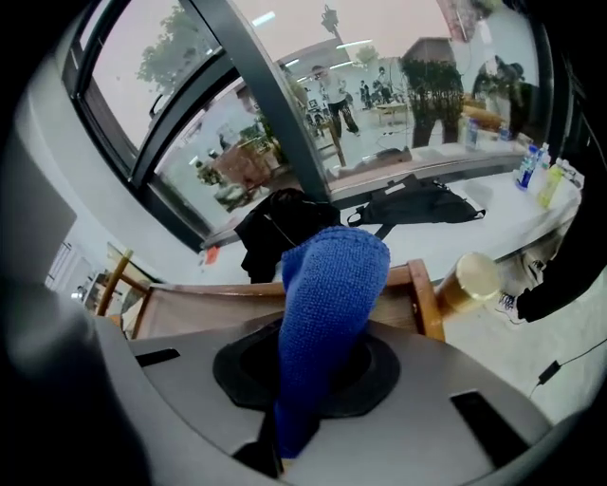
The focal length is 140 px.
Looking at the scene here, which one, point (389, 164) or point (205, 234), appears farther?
point (205, 234)

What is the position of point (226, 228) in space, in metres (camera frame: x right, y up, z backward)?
(-0.575, 0.098, -0.897)

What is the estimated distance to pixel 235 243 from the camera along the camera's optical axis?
2.547 feet

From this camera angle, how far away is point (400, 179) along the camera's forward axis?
473 millimetres

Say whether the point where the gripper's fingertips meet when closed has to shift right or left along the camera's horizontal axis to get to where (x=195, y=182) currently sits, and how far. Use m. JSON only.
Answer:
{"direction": "left", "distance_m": 0.892}

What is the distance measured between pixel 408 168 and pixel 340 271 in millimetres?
672

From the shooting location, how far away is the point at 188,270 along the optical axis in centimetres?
77.2

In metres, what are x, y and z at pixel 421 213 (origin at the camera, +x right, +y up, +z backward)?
(0.352, 0.094, -0.385)

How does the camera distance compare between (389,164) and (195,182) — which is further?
(195,182)

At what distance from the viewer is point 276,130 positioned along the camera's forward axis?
343mm

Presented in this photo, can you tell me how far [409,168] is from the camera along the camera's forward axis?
0.49 meters

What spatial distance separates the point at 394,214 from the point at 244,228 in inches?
20.78

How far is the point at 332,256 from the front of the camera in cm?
6.0

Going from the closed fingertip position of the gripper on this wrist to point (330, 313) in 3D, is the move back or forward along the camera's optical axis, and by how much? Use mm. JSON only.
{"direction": "back", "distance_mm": 50}

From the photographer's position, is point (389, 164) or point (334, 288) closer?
point (334, 288)

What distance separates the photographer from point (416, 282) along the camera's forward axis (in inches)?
3.33

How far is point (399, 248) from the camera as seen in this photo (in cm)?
38.9

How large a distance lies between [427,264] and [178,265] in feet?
3.99

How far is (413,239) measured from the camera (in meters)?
0.38

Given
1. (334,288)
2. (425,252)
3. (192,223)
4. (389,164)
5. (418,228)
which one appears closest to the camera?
(334,288)

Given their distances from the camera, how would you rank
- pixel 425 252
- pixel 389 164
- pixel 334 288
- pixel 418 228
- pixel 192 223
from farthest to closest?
1. pixel 192 223
2. pixel 389 164
3. pixel 418 228
4. pixel 425 252
5. pixel 334 288

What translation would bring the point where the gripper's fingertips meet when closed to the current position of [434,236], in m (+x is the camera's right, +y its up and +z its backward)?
(0.381, 0.070, -0.247)

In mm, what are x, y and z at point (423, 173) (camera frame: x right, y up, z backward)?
(455, 280, -458)

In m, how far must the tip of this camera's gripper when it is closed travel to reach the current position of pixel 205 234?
1.12

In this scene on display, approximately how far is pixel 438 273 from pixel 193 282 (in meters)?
1.16

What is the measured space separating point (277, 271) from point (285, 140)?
1.411 ft

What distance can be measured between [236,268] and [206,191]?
2.730 ft
